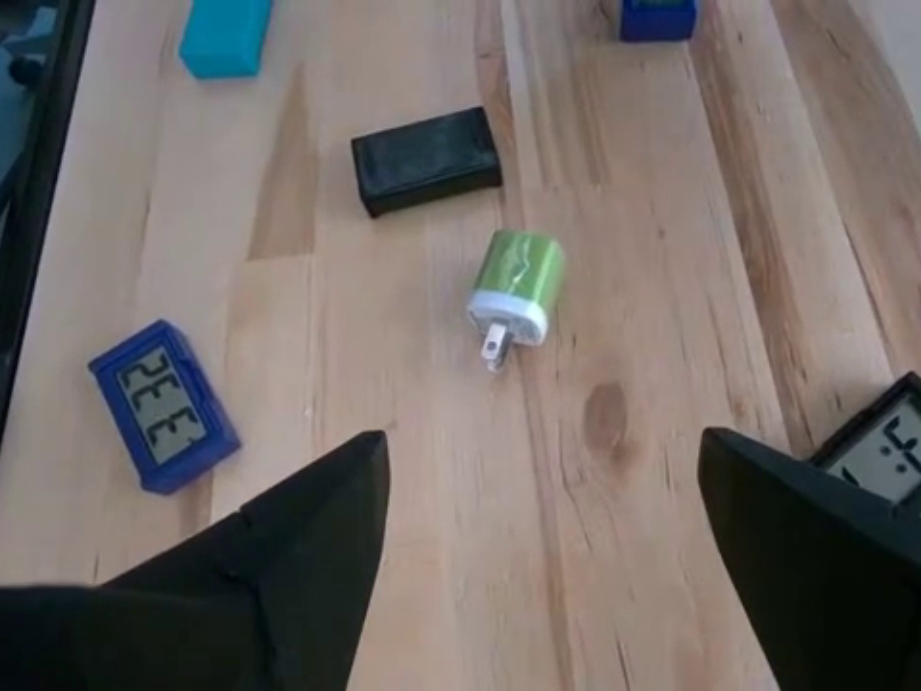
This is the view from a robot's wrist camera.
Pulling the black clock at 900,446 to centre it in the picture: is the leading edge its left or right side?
left
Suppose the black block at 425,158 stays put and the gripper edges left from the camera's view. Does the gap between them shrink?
yes
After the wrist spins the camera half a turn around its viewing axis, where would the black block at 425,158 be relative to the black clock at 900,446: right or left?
right
